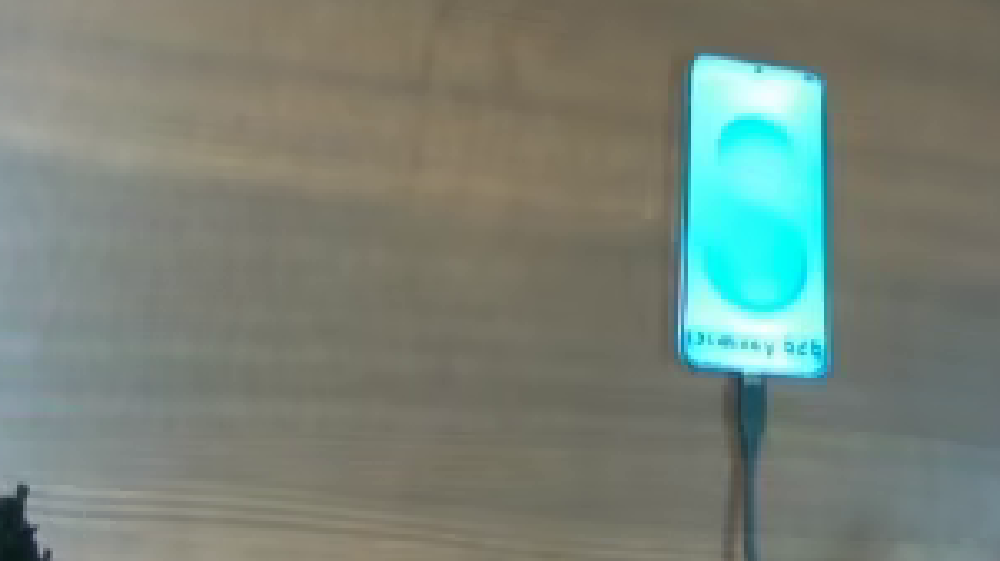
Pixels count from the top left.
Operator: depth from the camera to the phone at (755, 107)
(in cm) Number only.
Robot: 50.9
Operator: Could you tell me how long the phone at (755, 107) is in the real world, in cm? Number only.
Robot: 14.6
